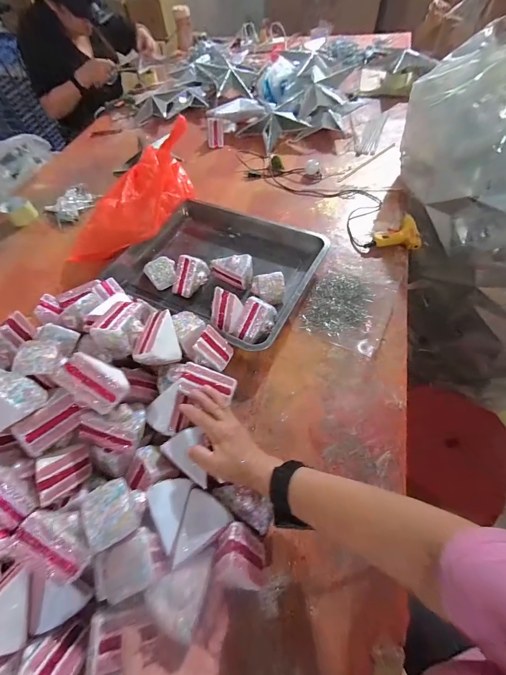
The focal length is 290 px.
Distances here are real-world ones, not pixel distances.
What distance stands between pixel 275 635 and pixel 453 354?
100.5cm

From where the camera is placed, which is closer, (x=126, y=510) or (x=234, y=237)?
(x=126, y=510)

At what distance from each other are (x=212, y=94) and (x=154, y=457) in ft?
5.06

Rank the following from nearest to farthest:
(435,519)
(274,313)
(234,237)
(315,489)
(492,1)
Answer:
(435,519), (315,489), (274,313), (234,237), (492,1)

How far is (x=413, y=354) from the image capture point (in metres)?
1.21

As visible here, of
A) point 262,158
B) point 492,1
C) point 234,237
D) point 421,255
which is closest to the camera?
point 234,237

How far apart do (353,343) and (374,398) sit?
0.12 metres

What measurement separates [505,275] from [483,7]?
1.62 m

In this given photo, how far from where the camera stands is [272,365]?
1.861 ft

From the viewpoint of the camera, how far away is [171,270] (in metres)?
0.69

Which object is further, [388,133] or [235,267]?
[388,133]

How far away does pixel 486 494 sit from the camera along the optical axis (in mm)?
858

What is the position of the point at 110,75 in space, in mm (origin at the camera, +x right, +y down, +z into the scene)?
(-748, -1375, 1533)

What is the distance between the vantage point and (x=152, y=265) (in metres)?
0.66

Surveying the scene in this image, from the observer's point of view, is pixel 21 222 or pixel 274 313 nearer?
pixel 274 313

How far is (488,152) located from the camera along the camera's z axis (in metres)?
0.65

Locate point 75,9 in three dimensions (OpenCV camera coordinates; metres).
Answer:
(-0.908, -1.680, 1.495)

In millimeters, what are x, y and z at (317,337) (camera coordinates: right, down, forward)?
(132, 0, 596)

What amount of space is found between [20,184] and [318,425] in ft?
4.46

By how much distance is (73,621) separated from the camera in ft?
1.23

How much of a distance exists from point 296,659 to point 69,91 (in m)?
2.15

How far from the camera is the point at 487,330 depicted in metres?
0.85

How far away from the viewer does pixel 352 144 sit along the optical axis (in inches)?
40.35
